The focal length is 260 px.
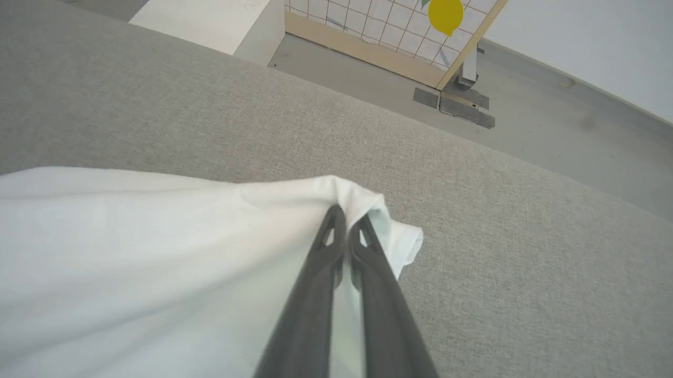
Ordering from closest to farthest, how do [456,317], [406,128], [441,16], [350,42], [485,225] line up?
[456,317] < [485,225] < [406,128] < [441,16] < [350,42]

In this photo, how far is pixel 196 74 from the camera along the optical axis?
8.65 inches

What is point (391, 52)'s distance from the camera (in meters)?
0.682

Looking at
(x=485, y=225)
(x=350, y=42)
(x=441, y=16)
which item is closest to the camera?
(x=485, y=225)

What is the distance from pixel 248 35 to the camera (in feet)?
1.739

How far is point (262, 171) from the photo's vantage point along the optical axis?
0.621 ft

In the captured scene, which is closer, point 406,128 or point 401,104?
point 406,128

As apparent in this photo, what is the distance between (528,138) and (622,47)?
12.93 inches

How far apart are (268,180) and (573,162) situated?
0.932 metres

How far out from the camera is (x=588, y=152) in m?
0.770

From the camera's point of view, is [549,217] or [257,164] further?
[549,217]

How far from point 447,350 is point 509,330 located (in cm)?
5.2

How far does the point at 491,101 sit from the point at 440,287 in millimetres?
774

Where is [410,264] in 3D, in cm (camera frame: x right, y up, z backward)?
(5.3, -5.4, -18.4)

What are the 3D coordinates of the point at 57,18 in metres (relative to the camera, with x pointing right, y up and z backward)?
(-0.259, 0.158, -0.221)

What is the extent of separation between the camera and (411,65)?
0.697m

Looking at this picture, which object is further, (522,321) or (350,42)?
(350,42)

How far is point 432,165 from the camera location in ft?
0.743

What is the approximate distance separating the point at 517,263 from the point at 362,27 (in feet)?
2.121

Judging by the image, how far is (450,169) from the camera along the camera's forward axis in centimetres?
22.8

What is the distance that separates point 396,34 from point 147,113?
2.032 feet

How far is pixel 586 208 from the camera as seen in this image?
0.804 feet

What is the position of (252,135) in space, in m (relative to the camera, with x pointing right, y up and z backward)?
(-0.066, 0.042, -0.202)
